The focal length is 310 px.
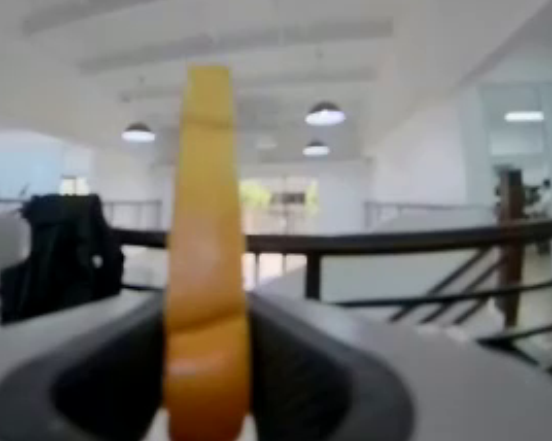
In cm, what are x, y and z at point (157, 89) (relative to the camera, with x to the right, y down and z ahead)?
(-221.1, -245.5, 521.3)

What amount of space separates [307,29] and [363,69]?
145.8 cm

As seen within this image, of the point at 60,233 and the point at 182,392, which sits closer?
the point at 182,392

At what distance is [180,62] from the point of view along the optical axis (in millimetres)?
4341

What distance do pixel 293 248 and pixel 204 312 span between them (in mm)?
951

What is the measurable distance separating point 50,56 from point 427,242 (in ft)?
18.469

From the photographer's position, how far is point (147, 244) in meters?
1.083

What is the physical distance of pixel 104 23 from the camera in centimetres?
323.5

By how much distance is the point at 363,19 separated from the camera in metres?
3.723

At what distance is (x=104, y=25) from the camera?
10.714 feet

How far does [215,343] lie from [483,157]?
3884 millimetres

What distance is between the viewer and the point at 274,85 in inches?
204.14

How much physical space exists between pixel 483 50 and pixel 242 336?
303.8 cm

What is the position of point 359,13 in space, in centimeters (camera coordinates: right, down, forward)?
(122.6, -262.8, 354.5)

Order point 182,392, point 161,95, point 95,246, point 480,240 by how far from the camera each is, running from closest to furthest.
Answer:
point 182,392, point 95,246, point 480,240, point 161,95

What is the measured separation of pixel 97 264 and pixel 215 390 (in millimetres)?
891

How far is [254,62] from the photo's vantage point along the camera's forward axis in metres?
4.597

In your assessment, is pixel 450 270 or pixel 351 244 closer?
pixel 351 244

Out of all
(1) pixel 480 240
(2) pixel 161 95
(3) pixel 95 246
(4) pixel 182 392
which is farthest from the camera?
(2) pixel 161 95

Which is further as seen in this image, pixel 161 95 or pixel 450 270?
pixel 161 95

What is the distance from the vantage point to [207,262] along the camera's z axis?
3.85 inches

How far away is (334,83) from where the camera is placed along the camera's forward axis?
16.766 ft

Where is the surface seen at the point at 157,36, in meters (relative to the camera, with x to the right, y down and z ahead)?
(-1.683, -2.696, 3.786)
